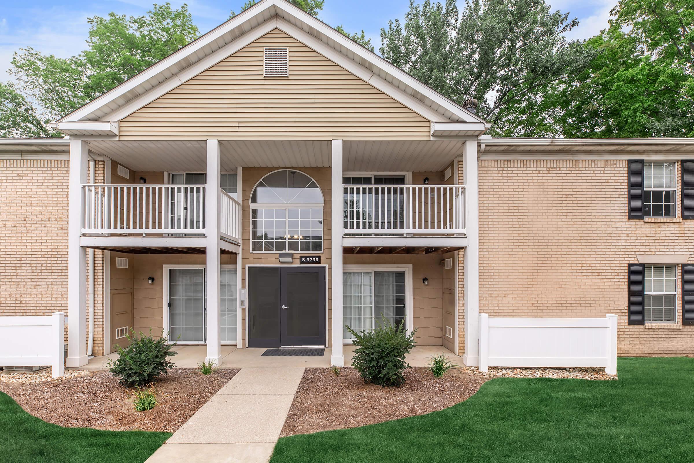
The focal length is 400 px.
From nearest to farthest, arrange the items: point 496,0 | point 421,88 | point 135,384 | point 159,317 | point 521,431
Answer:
point 521,431, point 135,384, point 421,88, point 159,317, point 496,0

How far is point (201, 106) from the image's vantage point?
8281 millimetres

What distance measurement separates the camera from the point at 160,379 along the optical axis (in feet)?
23.6

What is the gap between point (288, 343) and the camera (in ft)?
33.6

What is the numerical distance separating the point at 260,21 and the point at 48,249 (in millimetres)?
6857

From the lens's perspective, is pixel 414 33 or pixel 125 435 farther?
pixel 414 33

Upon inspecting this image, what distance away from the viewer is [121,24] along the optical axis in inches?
840

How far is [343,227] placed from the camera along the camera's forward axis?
962cm

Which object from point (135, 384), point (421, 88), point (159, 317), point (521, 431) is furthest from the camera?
point (159, 317)

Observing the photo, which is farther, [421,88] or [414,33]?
[414,33]

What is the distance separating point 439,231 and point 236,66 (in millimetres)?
5360

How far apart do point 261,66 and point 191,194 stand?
4220 millimetres

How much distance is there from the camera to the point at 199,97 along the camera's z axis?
8.28 m

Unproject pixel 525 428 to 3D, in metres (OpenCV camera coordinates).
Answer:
(2.25, 2.49, 5.08)

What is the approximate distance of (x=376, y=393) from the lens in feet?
21.1

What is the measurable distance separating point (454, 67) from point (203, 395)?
18.2 meters

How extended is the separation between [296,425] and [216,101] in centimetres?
635

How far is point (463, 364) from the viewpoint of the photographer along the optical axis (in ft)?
27.2

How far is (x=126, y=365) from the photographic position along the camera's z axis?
6738 mm

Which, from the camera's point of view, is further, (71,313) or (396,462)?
(71,313)

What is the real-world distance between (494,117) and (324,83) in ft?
49.1

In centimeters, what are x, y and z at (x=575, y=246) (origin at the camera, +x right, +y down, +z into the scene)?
(515, 33, 909)

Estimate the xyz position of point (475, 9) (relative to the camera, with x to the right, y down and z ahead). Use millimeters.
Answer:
(6330, -10920, 19781)
